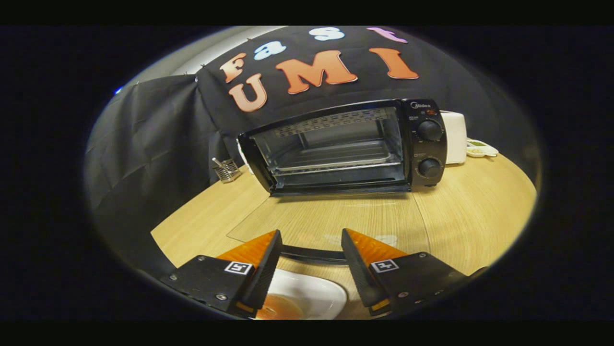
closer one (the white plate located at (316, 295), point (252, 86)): The white plate located at (316, 295)
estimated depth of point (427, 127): 16.9 cm
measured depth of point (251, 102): 86.3 cm
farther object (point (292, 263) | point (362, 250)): Point (292, 263)
